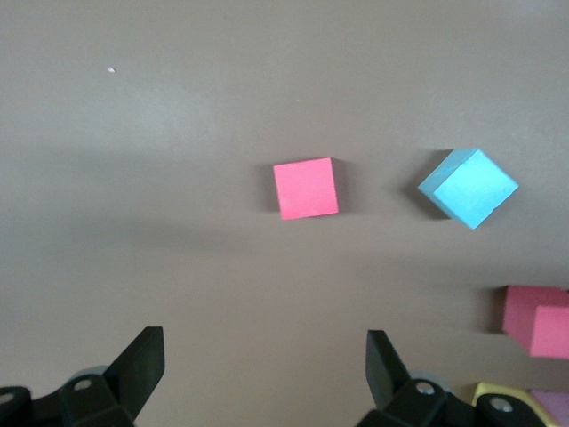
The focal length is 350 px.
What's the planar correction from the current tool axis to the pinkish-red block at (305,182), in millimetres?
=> right: 29 / up: 81
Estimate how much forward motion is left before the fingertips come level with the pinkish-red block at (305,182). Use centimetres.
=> 21
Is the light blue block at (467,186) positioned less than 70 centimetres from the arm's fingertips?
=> Yes.
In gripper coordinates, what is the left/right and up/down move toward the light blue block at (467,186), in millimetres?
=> right: 194 / up: 77
